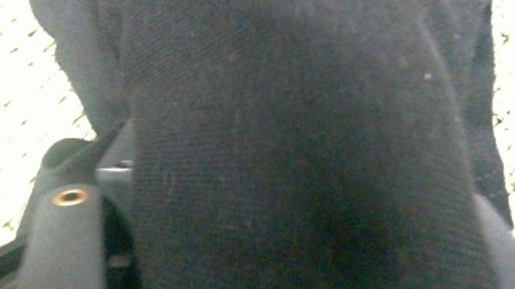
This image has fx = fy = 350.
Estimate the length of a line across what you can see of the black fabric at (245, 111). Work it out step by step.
Physical span ≈ 13.6 cm
Edge pixels: (87, 111), (490, 111)
Span in pixels = 490 - 87 = 403 px
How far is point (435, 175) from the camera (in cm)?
5.2
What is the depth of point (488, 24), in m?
0.127
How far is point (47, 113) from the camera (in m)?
0.125
